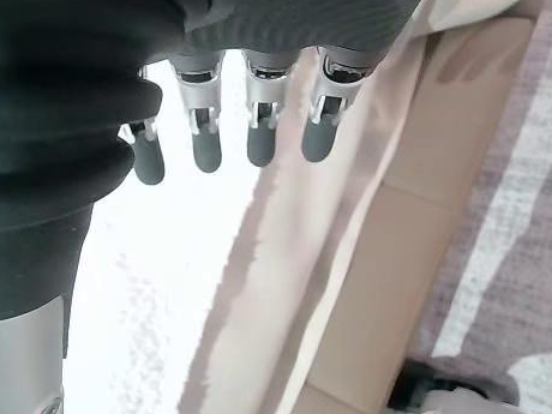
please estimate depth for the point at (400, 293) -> 42.6 cm.
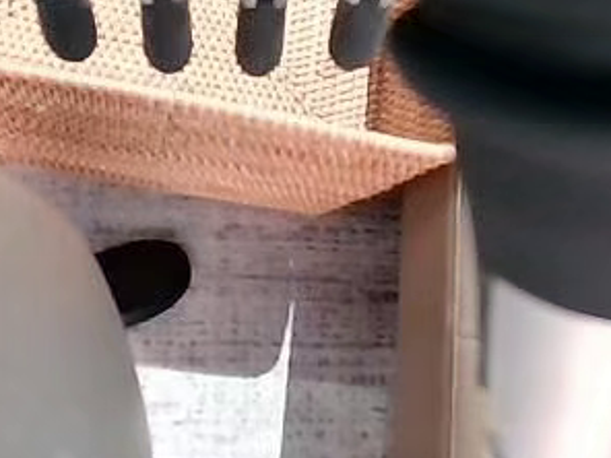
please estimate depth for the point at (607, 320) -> 7.7 cm.
